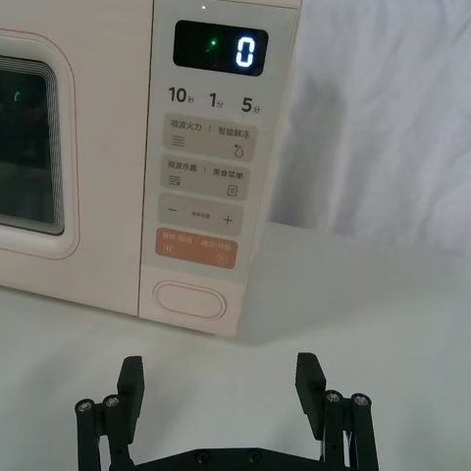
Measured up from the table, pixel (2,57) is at 19.8 cm.
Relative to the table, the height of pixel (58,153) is 14.0 cm.
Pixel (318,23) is 25.0 cm above the table.
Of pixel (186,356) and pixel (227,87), pixel (227,87) is higher.
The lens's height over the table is 23.2 cm.
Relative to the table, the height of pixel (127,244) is 8.1 cm.
